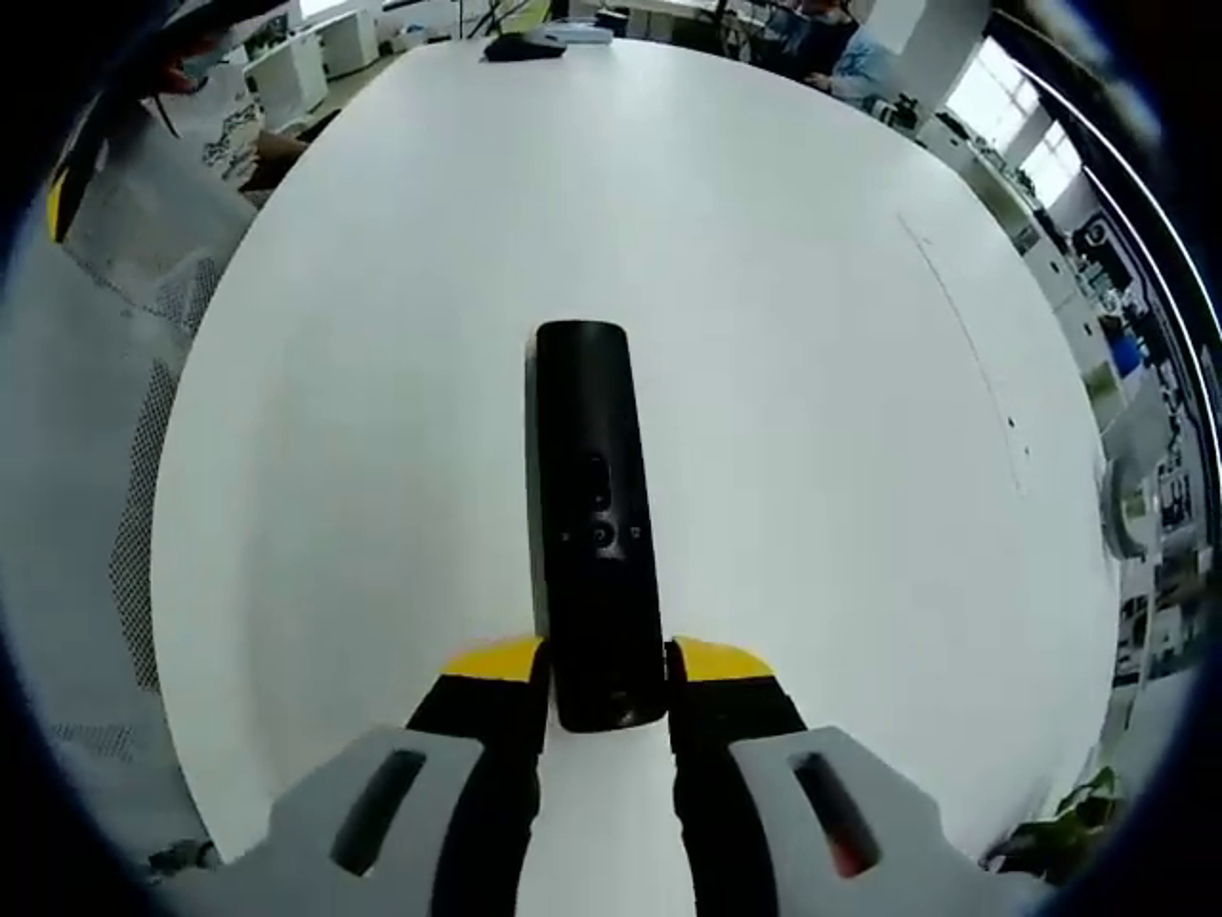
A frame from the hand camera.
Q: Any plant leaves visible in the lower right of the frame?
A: Yes, there are green leaves in the lower right.
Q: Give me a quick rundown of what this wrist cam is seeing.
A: A two-fingered gripper with yellow tips is around one end of a black remote control, above a large white table. Around the table is a bright room with white cabinets, windows on the right and someone in blue near the far edge. Some green leaves show at the lower right.
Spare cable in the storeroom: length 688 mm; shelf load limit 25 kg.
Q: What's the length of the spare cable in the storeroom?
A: 688 mm
Q: gripper aperture needed for the remote control located at column 590, row 516?
A: About 3.6 cm, judging by the image.
Q: Which object lies further away from the lens, the remote control located at column 590, row 516 or the worktop located at column 823, row 384?
A: It would be the worktop.
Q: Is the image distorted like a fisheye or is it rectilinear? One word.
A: Fisheye
